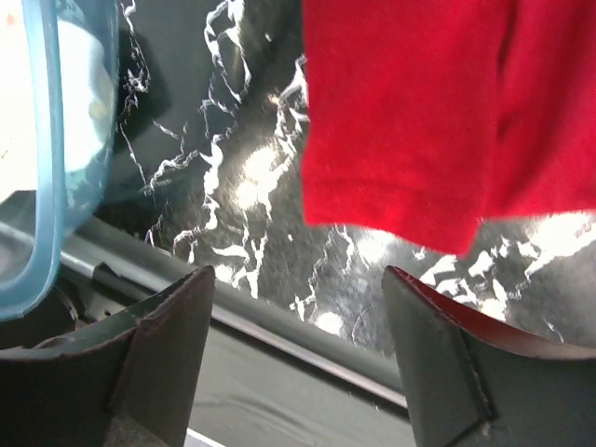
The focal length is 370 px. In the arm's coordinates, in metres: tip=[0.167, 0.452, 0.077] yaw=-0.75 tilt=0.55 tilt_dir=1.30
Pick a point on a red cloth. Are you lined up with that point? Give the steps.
Red cloth: at (452, 109)
Where the gripper would land: (328, 221)
Offset right in the image ≈ 0.056 m
Offset up in the image ≈ 0.062 m
Image right, in the arm's axes = (cos(yaw), sin(yaw)) = (cos(-0.75), sin(-0.75)) = (0.732, -0.682)
Image up, in the arm's axes = (-sin(yaw), cos(yaw)) = (0.682, 0.732)
Move = offset right × image right + offset up × image up = 0.056 × (0.732, -0.682) + 0.062 × (0.682, 0.732) = (0.083, 0.007) m
New position = tip + move = (0.167, 0.452) + (0.083, 0.007) = (0.250, 0.459) m
Distance to move = √(0.083² + 0.007²) = 0.083 m
Lined up (within 0.02 m)? 0.083 ≥ 0.02, so no
